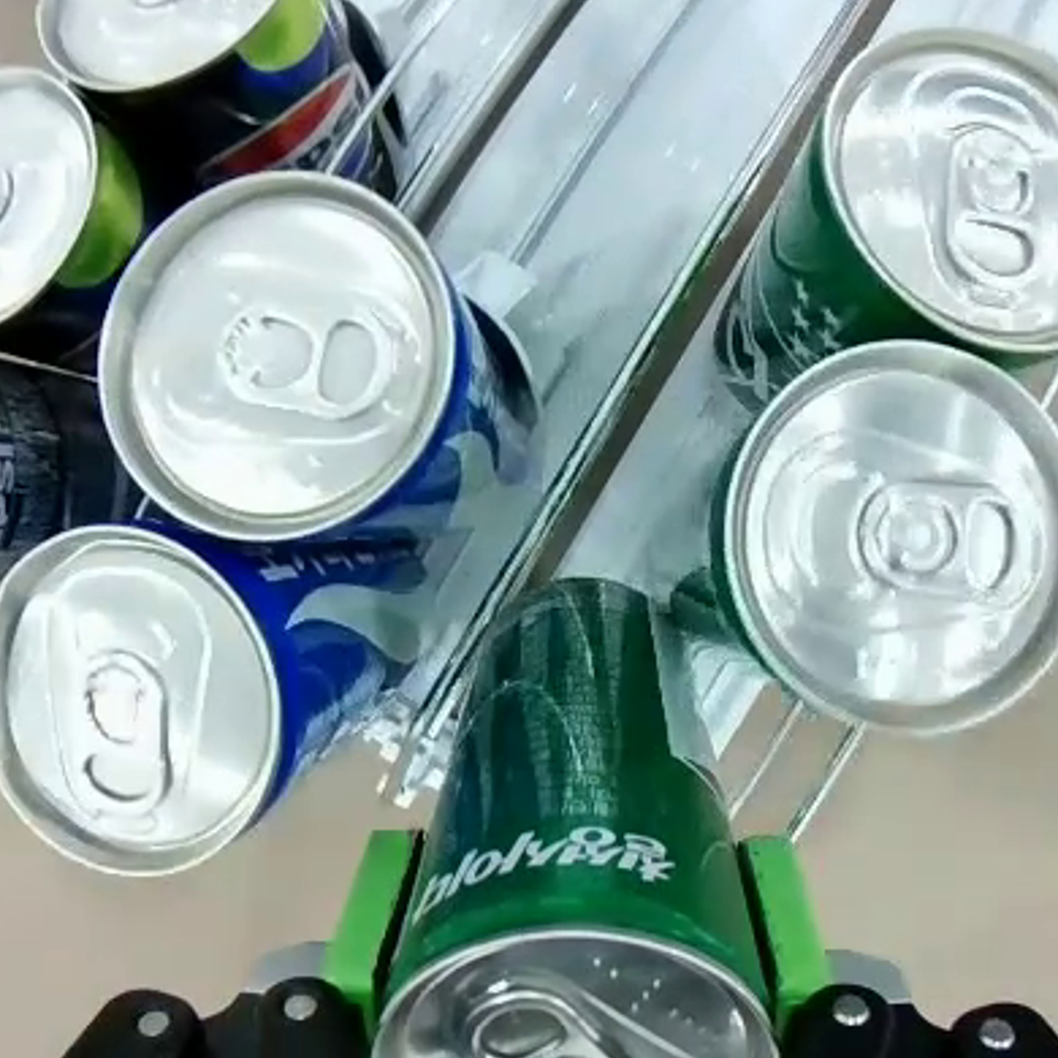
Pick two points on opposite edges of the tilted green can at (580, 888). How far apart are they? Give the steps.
True size ≈ 4.1 cm
Edges: (413, 888), (741, 888)
Size in pixels = 741 - 413 = 328 px
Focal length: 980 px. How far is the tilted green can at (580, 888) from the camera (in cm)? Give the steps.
Depth = focal length · true size / size in pixels = 980 · 4.1 / 328 = 12.2 cm
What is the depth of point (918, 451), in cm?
12.3
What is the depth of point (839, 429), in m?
0.123
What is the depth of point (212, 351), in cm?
12.5
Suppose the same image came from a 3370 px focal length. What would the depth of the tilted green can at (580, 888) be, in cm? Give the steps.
Depth = focal length · true size / size in pixels = 3370 · 4.1 / 328 = 42.1 cm
